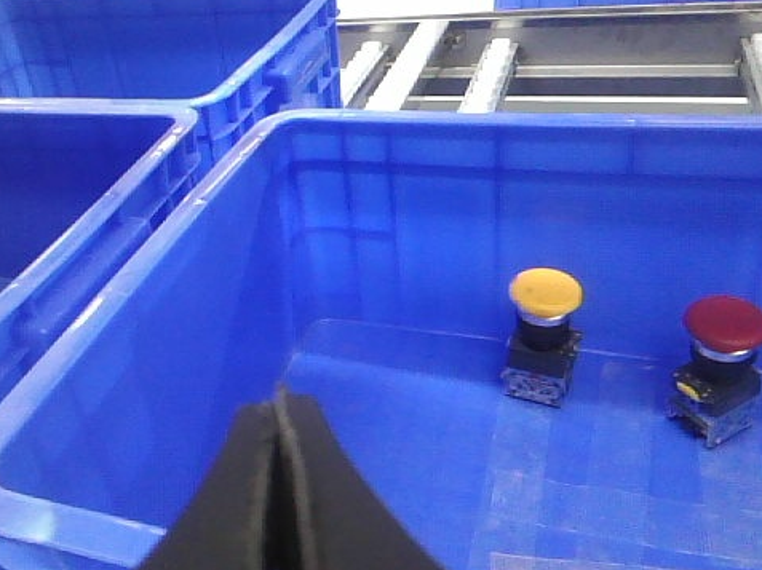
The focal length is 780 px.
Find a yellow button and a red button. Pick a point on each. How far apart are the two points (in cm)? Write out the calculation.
Yellow button: pixel (545, 296), depth ≈ 41.4 cm
Red button: pixel (724, 323), depth ≈ 37.9 cm
Difference across the image ≈ 7.4 cm
Depth difference = 41.4 - 37.9 = 3.5 cm
Distance = √(difference across the image² + depth difference²) = √(7.4² + 3.5²) = 8.2 cm
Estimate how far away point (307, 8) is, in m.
0.640
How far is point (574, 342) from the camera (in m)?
0.430
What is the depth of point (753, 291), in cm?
41.9
